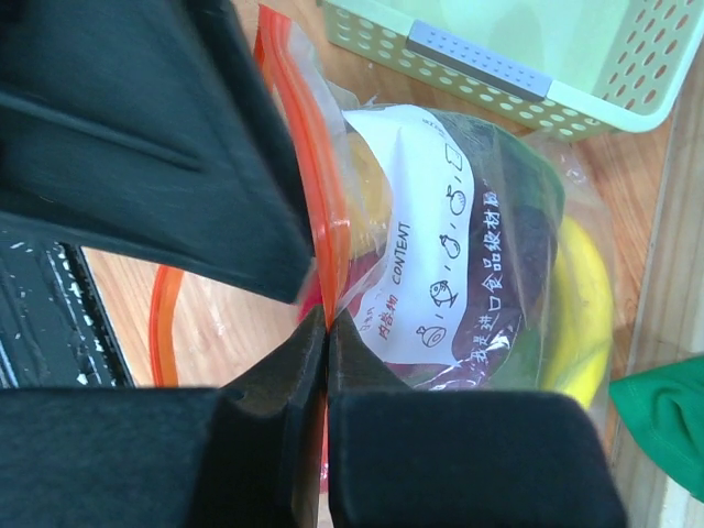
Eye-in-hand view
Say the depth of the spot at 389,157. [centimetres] Around 15.0 centimetres.
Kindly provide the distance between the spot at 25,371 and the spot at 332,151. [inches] Around 12.0 inches.
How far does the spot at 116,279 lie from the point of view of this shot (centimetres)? Around 30.2 centimetres.
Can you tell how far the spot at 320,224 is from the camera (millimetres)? Around 118 millimetres.
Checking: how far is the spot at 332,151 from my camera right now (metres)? Around 0.127 metres.
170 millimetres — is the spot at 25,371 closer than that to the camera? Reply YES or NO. NO.
